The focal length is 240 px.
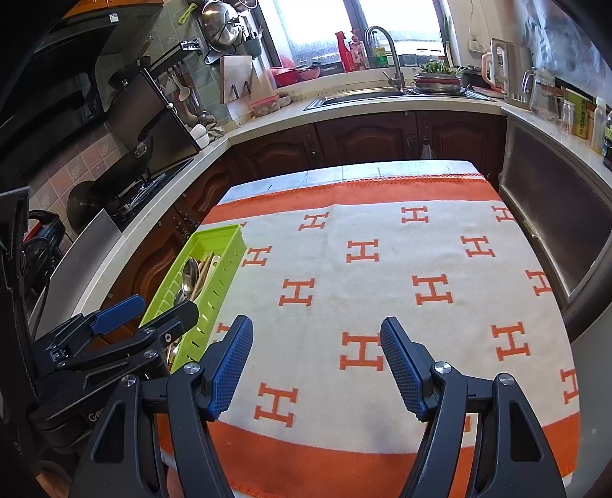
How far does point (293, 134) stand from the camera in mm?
771

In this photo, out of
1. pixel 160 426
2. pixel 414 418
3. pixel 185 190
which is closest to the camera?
pixel 414 418

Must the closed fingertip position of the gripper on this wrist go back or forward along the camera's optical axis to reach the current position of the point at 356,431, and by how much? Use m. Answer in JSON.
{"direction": "forward", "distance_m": 0.047}

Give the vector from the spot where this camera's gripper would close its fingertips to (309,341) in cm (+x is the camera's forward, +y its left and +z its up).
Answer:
(12.8, 1.0, -5.4)

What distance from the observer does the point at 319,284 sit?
12.25 inches

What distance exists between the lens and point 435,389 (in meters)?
0.066

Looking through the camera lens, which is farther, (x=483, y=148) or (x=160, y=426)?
(x=483, y=148)

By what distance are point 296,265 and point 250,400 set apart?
0.199 metres

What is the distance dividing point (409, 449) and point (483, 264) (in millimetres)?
245

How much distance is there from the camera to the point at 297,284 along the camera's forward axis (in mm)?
322

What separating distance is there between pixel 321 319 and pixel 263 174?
2.639ft

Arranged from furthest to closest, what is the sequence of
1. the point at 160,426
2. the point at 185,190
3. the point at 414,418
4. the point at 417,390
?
the point at 185,190 → the point at 160,426 → the point at 414,418 → the point at 417,390

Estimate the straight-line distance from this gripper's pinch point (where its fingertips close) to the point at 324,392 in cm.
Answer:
12.6

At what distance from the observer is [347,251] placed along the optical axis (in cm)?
34.0

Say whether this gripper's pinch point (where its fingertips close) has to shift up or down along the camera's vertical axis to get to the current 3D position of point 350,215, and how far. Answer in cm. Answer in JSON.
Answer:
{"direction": "up", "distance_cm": 11.7}

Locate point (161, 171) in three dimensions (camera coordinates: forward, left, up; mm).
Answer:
(866, 727, 428)

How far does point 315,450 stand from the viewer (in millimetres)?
170

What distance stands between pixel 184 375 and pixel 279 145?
89.6 cm

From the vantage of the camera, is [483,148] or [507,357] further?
[483,148]

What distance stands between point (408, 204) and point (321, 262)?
0.629ft

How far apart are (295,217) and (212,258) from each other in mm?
171

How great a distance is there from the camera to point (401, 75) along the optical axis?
2.721ft

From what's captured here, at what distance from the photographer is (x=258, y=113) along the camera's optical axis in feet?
3.242

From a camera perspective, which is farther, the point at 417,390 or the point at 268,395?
the point at 268,395

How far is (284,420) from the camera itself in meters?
0.198

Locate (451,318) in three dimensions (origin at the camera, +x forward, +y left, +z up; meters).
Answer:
(0.229, -0.152, -0.063)

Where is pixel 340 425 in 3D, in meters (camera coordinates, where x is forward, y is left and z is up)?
(0.184, -0.023, -0.155)
